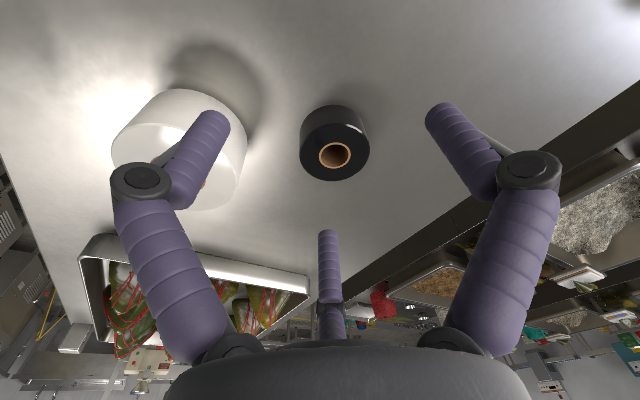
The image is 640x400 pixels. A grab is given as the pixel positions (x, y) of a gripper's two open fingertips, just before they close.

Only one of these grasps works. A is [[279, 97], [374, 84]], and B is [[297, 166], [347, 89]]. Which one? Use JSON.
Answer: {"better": "B", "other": "slips"}

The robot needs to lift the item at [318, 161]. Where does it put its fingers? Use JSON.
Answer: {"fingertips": [[286, 146], [378, 130]]}

